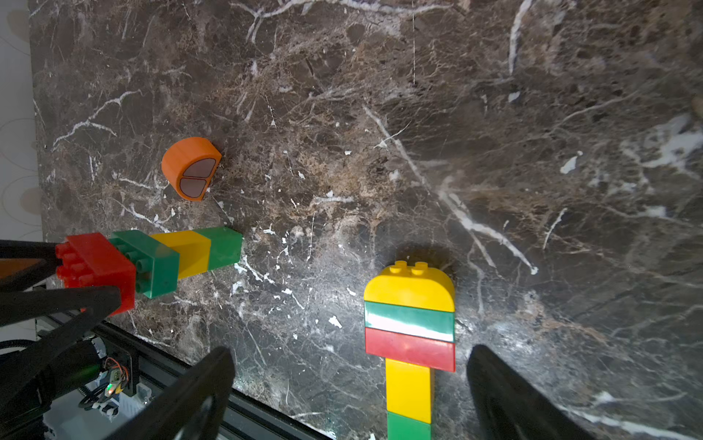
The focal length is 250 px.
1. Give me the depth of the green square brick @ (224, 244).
About 25.4 cm.
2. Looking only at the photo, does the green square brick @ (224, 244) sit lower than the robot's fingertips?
No.
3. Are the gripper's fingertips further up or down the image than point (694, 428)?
Up.
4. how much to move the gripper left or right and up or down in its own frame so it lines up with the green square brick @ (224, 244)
Left by 13.2 cm, then down by 4.7 cm.
